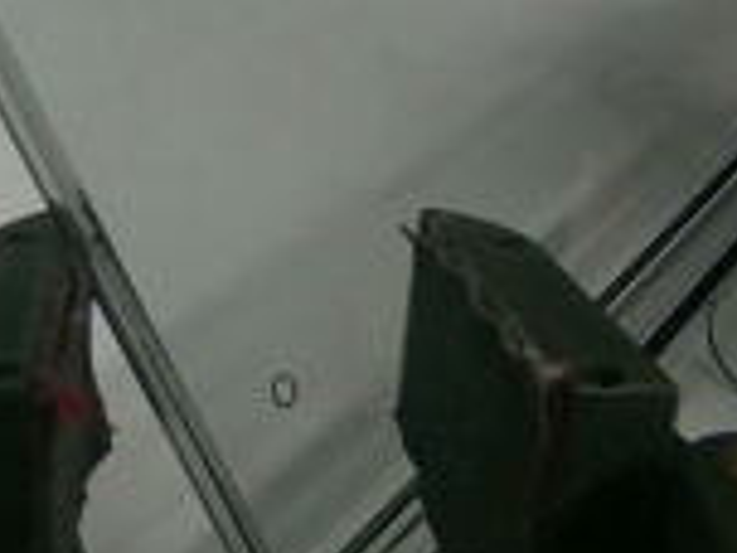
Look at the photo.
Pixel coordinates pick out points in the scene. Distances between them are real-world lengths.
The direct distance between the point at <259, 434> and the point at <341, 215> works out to 3.5 cm.
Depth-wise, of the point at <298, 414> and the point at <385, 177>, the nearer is the point at <298, 414>.
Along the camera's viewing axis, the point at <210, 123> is 11.9 cm out.
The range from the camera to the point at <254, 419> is 10.4 cm.
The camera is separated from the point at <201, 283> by 10.7 cm.
